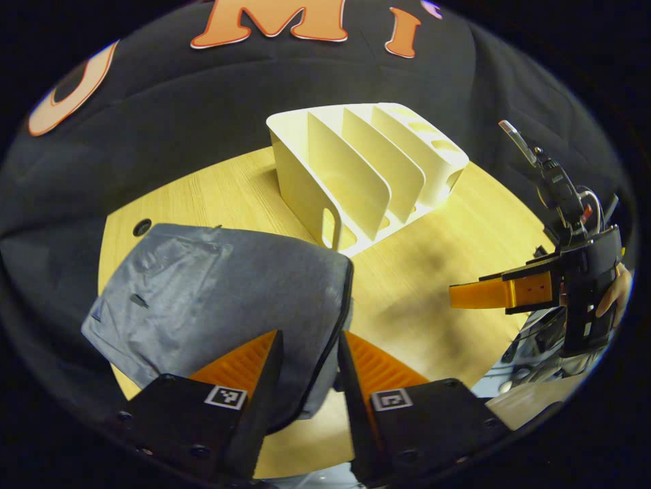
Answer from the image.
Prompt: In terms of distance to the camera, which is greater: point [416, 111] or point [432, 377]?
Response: Point [416, 111].

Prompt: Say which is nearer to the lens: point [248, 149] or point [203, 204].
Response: Point [203, 204].

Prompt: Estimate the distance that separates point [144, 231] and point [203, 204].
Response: 17.6 cm.

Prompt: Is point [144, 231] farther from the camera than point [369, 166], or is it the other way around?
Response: Point [144, 231].

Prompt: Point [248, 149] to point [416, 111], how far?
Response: 59.4 cm.

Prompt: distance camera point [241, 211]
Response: 43.6 cm.

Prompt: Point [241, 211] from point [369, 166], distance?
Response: 28.8 cm.

